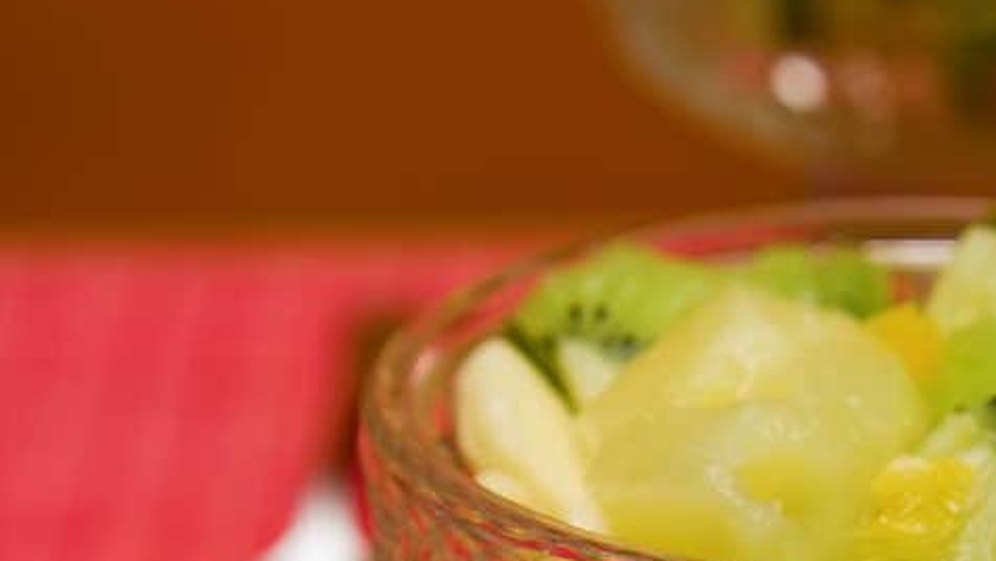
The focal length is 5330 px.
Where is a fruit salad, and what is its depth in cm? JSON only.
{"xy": [925, 409], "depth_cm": 44.6}
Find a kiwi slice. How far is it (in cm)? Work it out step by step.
Position in the image: (609, 302)
Opposite edges: (509, 333), (710, 271)
Span in pixels = √((710 − 509)² + (333 − 271)²) = 210 px
Actual span ≈ 1.8 cm
Distance = focal length × actual span ÷ span in pixels = 5330 × 1.8 ÷ 210 = 45.7 cm
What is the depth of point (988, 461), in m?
0.430
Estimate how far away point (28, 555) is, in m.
0.624
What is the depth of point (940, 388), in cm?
44.7
